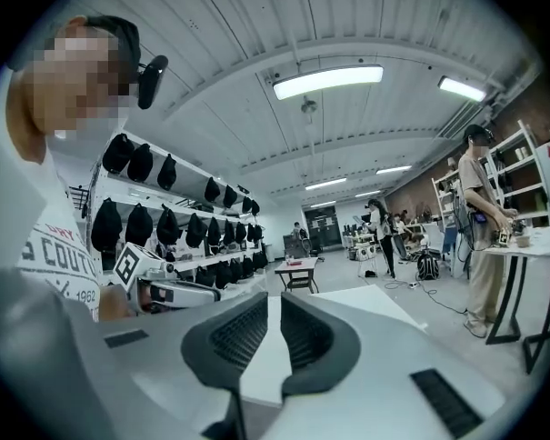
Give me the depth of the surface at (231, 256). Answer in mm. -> The depth is 1391 millimeters.
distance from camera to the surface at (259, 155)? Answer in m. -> Roughly 2.756 meters.
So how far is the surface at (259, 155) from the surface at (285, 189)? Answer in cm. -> Roughly 200.8 centimeters.
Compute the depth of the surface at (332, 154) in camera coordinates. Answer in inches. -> Maybe 116.6 inches.
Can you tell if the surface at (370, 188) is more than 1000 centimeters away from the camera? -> no
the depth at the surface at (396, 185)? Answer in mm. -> 4265 millimeters or so.
